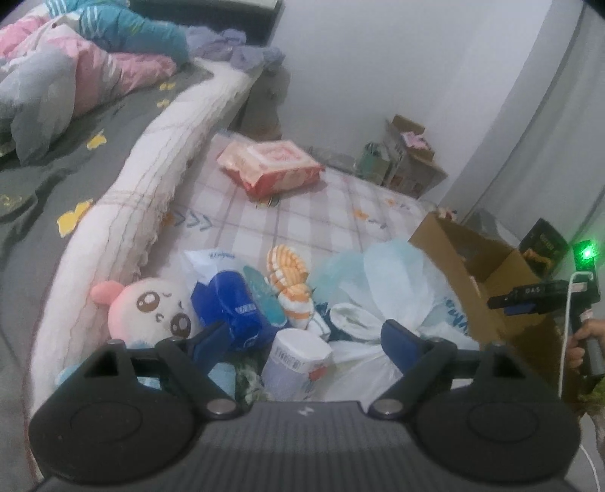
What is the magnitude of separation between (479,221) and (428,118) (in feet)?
3.558

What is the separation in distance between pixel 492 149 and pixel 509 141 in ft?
0.471

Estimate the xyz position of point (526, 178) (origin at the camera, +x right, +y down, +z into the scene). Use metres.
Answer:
(1.328, -0.473, 1.264)

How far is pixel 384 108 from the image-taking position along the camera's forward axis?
1755 millimetres

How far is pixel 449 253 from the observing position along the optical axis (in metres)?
0.350

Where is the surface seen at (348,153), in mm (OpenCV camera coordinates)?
(327, -773, 2004)

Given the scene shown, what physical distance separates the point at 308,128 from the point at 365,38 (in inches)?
30.84

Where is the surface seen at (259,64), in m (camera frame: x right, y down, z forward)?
(-0.239, -1.010, 1.227)

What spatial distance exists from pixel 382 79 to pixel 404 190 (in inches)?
31.68

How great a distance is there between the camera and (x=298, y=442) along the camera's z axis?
0.158 feet

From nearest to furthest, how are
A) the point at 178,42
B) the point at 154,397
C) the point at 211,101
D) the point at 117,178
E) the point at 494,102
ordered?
the point at 154,397
the point at 117,178
the point at 211,101
the point at 178,42
the point at 494,102

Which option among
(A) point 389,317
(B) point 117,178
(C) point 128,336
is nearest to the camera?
(C) point 128,336

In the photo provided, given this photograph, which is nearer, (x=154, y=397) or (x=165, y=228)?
(x=154, y=397)

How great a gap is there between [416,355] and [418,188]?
1901 millimetres

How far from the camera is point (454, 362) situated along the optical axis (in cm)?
8.3

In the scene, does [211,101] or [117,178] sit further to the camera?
[211,101]

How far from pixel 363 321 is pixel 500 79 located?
1815 mm

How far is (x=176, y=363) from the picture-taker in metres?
0.079

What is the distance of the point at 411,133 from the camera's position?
1.763 meters

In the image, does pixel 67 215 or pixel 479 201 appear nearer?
pixel 67 215

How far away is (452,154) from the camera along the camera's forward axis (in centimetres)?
156.4

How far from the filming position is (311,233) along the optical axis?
0.458 metres

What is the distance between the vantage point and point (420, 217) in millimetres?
665
